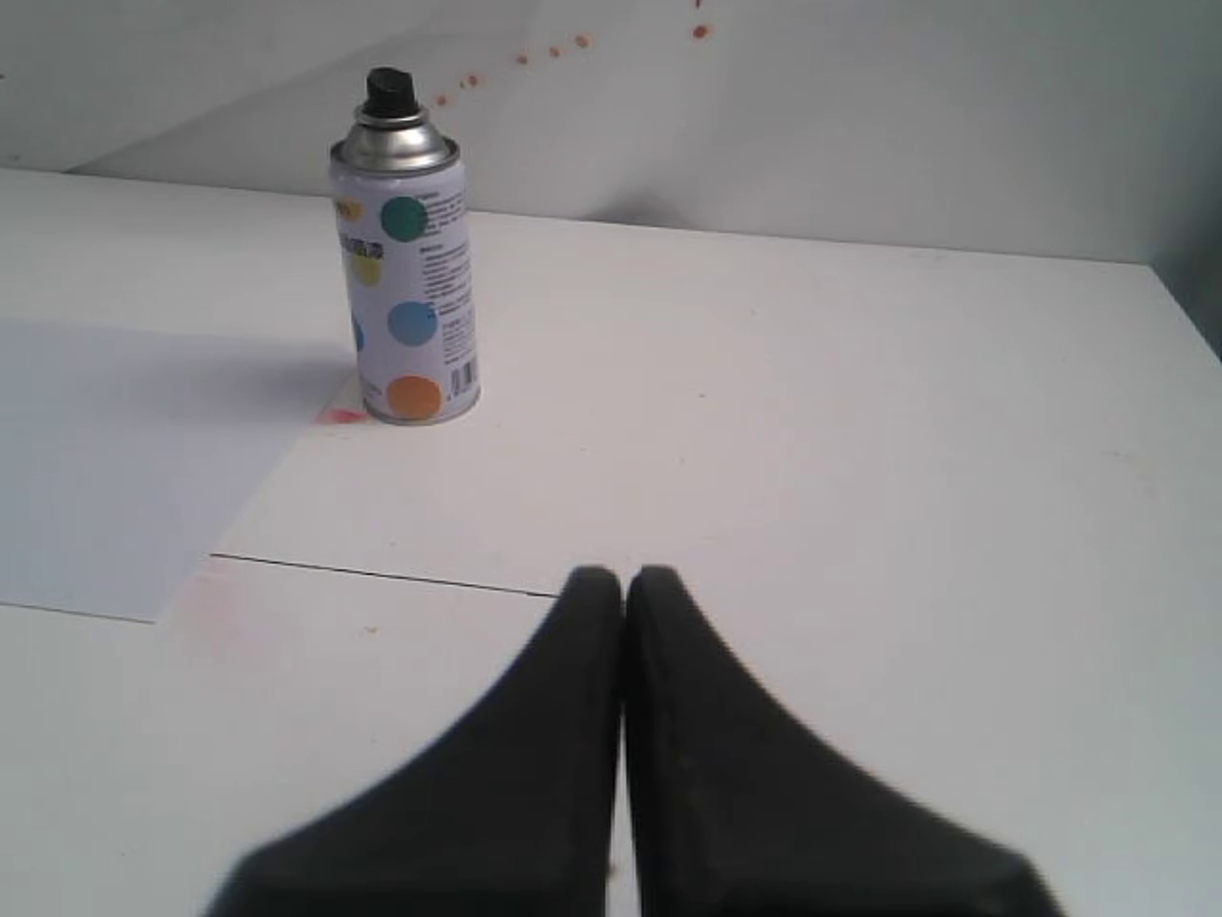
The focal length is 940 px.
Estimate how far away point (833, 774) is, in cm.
7.3
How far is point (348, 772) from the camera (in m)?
0.310
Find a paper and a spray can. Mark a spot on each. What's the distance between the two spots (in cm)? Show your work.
Paper: pixel (142, 434), depth ≈ 46.9 cm
Spray can: pixel (396, 172), depth ≈ 41.2 cm
Difference across the image ≈ 18.0 cm
Depth difference = 46.9 − 41.2 = 5.7 cm
Straight-line distance = √(difference across the image² + depth difference²) = √(18.0² + 5.7²) = 18.9 cm
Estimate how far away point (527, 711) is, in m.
0.084
